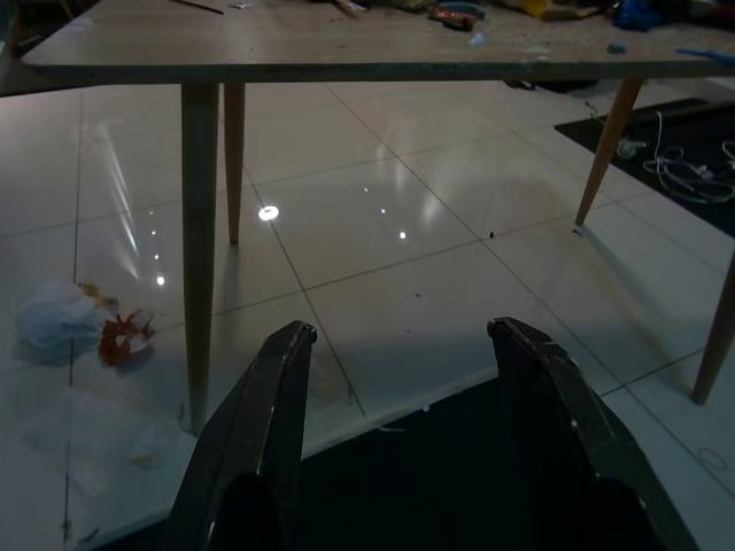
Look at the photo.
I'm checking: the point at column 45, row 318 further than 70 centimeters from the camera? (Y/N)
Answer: Y.
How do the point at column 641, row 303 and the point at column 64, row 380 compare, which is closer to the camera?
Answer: point at column 64, row 380
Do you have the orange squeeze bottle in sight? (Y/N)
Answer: N.
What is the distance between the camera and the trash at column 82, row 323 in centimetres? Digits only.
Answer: 104.0
